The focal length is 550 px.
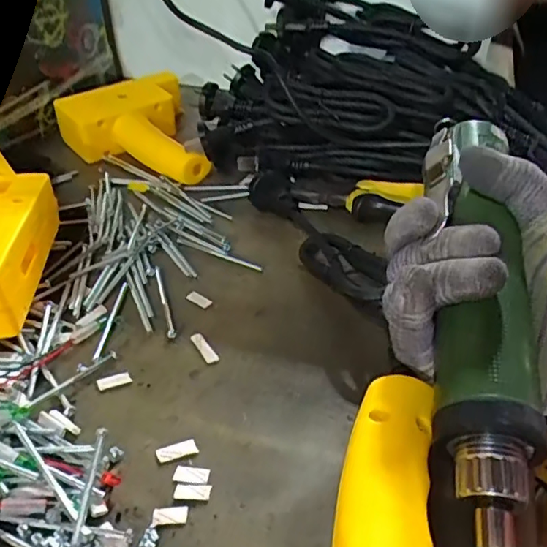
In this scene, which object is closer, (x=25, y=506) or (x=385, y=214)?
(x=25, y=506)

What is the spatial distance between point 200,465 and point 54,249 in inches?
7.76

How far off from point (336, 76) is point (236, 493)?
33.2 centimetres

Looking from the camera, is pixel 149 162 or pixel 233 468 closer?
pixel 233 468

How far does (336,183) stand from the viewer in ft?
1.54

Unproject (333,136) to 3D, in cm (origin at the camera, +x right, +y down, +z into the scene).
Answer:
(4.9, -11.0, 44.2)

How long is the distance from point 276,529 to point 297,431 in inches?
2.09

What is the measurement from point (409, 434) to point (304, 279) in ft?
0.57

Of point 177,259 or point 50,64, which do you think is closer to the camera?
point 177,259

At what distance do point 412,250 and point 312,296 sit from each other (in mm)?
125

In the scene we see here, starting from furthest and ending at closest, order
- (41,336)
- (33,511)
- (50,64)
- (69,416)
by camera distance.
(50,64), (41,336), (69,416), (33,511)

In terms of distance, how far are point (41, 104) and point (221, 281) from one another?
280 millimetres

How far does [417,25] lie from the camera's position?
0.46m

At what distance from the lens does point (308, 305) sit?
0.37 metres

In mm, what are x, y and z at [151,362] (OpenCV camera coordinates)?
(-72, 52, 323)

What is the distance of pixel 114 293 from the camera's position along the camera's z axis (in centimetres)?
36.6

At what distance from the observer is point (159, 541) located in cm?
24.2

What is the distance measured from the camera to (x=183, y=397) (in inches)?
11.94

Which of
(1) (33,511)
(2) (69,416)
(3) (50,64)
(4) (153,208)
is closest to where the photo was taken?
(1) (33,511)

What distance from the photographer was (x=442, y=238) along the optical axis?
24.2cm

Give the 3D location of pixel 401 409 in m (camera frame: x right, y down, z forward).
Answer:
(0.053, 0.056, 0.228)

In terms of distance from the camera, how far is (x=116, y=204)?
1.446 ft

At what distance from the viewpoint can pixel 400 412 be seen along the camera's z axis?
227 millimetres
